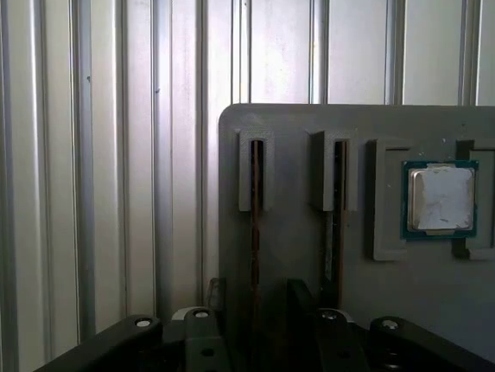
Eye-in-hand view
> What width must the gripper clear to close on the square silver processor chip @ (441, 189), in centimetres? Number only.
3.2
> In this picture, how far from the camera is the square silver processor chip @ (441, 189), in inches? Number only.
6.2
